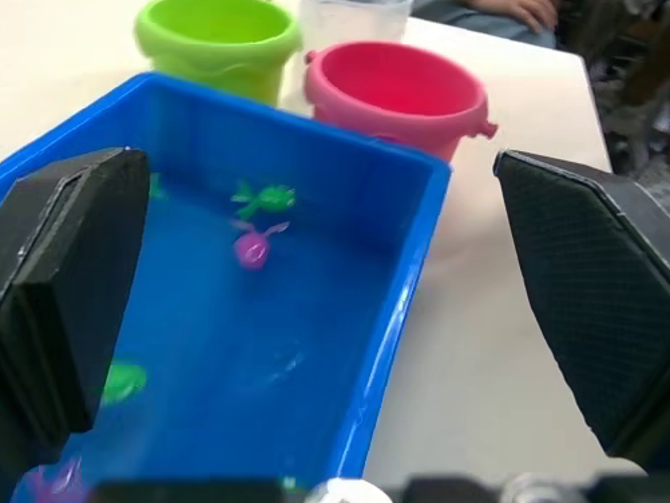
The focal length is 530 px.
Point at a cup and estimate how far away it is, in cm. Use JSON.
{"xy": [210, 32], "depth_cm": 41.5}
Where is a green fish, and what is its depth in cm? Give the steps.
Pixel: (276, 197)
Edge pixels: (233, 201), (294, 201)
Span in the image = 294 - 233 = 61 px
Actual span ≈ 4.0 cm
Depth = focal length · actual span / span in the image = 530 · 4.0 / 61 = 34.8 cm
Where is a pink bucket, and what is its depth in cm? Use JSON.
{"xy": [395, 92], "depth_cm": 38.2}
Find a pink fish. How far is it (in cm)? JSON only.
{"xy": [252, 246], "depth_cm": 30.0}
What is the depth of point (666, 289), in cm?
5.9
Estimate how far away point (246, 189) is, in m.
0.332
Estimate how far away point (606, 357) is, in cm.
6.7
